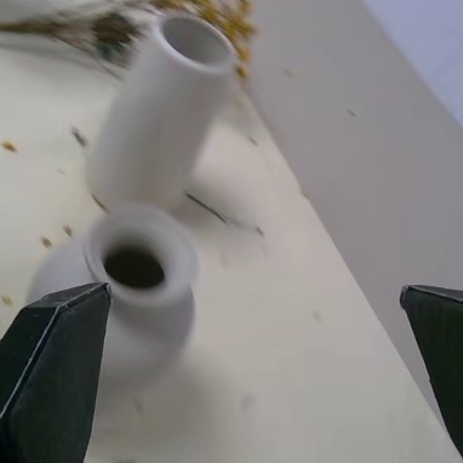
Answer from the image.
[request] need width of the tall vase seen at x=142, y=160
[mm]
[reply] about 63 millimetres
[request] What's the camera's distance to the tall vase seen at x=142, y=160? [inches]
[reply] about 12.9 inches
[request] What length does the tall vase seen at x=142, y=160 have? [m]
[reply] about 0.134 metres
